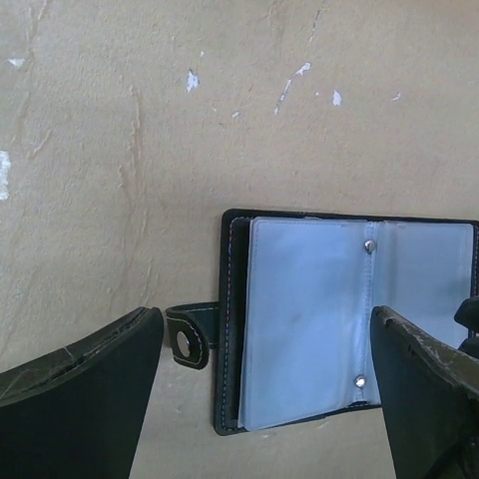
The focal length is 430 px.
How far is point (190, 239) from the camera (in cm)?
18.5
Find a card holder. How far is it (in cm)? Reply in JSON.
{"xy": [313, 266], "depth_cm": 20.1}
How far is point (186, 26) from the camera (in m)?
0.18
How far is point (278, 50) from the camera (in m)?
0.20
